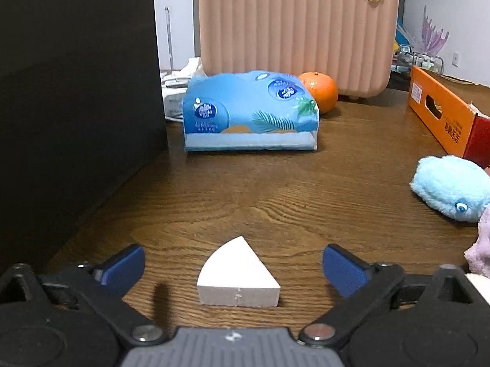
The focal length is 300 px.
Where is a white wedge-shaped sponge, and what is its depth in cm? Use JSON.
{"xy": [238, 280], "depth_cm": 14.8}
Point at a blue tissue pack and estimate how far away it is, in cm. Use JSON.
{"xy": [250, 112], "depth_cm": 26.9}
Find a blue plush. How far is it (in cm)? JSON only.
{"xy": [453, 193], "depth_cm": 19.4}
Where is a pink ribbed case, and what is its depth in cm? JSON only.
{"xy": [295, 17], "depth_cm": 37.5}
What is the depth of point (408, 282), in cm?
8.2
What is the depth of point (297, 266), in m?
0.180
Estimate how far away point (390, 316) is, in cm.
6.1
